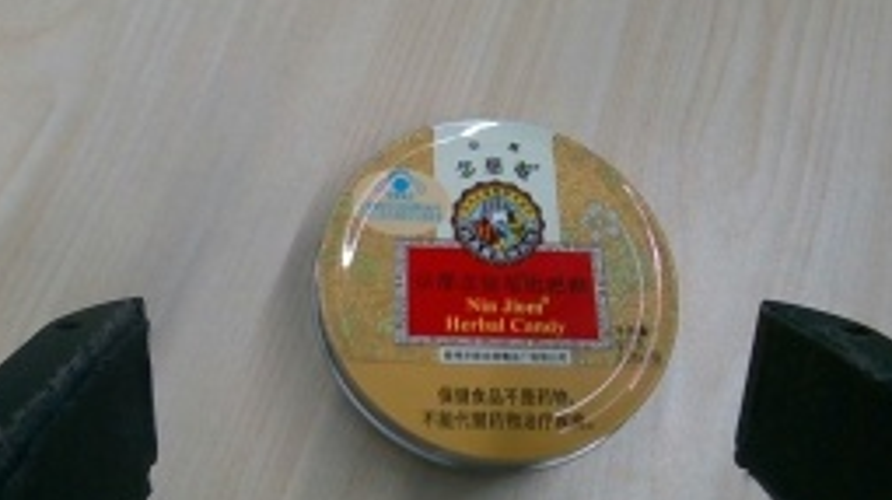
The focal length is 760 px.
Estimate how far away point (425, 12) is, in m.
0.20
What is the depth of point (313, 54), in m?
0.19
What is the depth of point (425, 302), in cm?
14.3
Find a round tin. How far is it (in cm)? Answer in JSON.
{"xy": [498, 267], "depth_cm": 14.7}
